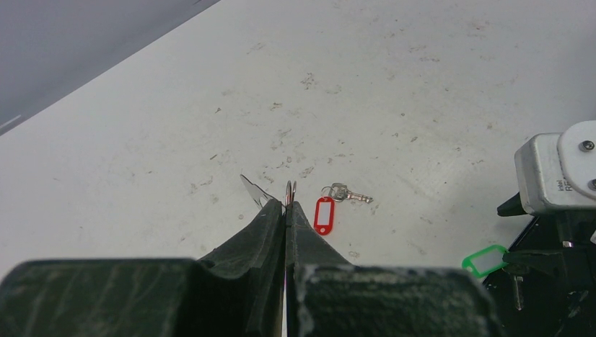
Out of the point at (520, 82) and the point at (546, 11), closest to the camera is the point at (520, 82).
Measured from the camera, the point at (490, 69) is four hundred fifty-three millimetres away.
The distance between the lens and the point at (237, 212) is three hundred ninety-five millimetres.
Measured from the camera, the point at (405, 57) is four hundred ninety-five millimetres away.
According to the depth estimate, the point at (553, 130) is three hundred eighty-three millimetres from the camera.
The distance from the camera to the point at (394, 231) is three hundred forty-nine millimetres.
